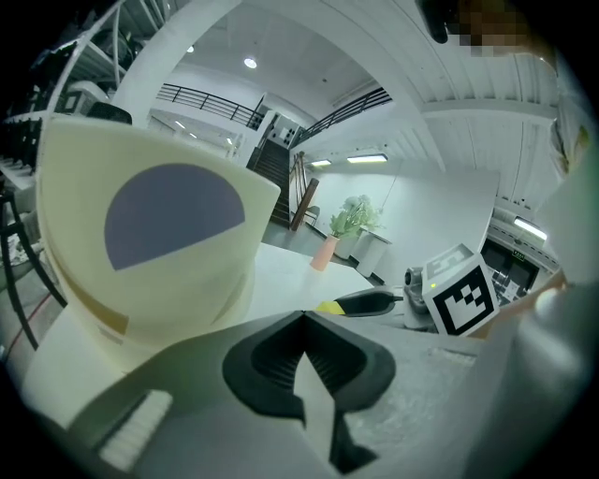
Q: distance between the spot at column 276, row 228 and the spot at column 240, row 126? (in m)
4.60 m.
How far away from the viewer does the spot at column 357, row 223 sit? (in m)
0.42 m.
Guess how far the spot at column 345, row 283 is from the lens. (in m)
0.47 m.
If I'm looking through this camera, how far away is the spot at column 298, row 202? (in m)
3.37 m.
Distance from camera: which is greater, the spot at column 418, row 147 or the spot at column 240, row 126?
The spot at column 240, row 126.
